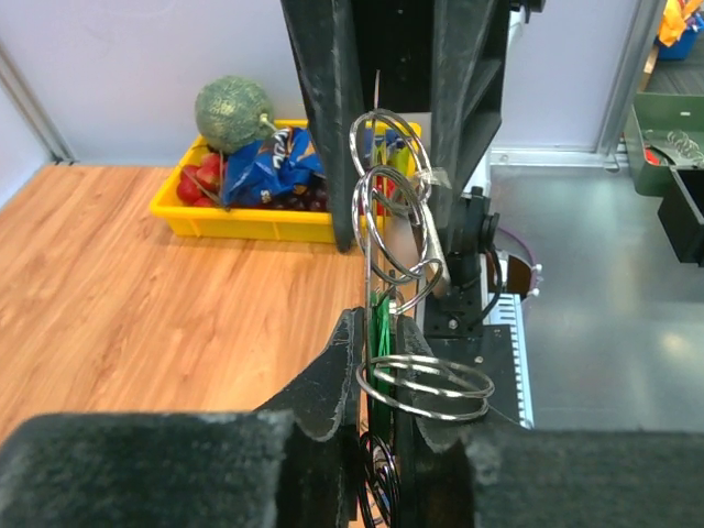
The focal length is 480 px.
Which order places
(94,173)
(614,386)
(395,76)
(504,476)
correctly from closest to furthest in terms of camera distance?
(504,476) < (395,76) < (614,386) < (94,173)

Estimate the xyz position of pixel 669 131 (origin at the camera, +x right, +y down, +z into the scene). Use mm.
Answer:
(547, -229, 778)

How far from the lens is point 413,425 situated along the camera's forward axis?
71 mm

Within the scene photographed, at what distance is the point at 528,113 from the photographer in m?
0.757

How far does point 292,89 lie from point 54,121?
473 millimetres

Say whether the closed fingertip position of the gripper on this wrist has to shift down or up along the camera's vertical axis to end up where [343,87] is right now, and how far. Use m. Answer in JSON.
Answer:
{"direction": "up", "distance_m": 0.071}

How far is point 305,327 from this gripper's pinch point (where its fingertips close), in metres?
0.455

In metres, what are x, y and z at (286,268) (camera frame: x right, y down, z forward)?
(-0.089, 0.007, 0.668)

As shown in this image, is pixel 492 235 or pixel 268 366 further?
pixel 268 366

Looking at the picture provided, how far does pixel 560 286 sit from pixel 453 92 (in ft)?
1.714

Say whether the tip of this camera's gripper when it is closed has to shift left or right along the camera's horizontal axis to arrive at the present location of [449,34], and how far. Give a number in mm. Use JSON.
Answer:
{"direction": "right", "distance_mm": 18}

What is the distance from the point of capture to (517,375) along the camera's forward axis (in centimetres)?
51.3

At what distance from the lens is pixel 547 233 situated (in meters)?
0.659

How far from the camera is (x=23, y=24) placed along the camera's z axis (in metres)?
0.794

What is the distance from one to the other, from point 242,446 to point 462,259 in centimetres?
54.4

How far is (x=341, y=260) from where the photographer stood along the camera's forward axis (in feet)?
2.194

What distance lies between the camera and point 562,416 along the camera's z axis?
0.477 m

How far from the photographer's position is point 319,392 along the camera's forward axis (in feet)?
0.282

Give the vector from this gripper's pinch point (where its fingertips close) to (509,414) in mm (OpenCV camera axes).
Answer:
(155, 138, 333)

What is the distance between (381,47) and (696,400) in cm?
50.9

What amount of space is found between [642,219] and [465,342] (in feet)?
1.130

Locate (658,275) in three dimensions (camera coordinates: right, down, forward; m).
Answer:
(0.397, 0.015, 0.585)

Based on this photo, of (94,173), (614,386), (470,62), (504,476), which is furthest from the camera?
(94,173)

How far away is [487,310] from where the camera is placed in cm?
56.9

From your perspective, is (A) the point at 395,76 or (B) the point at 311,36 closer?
(B) the point at 311,36

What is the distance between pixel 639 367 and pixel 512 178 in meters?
0.360

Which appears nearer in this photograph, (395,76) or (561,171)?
(395,76)
